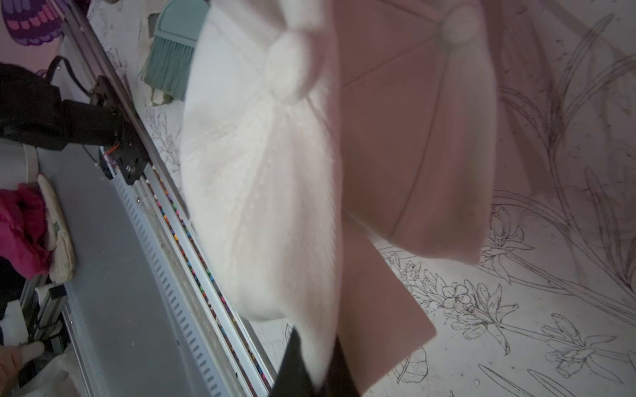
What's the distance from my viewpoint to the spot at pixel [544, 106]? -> 15 centimeters.
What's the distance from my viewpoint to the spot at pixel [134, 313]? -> 41 centimeters.
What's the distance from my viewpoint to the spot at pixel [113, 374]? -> 47 centimeters.
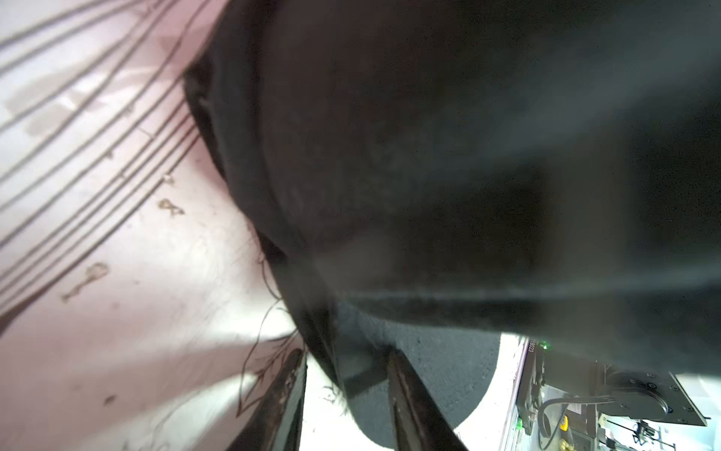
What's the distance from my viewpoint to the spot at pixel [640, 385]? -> 30 centimeters.
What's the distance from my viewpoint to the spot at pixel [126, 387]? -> 6 centimeters.
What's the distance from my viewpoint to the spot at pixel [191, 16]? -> 7 centimeters.
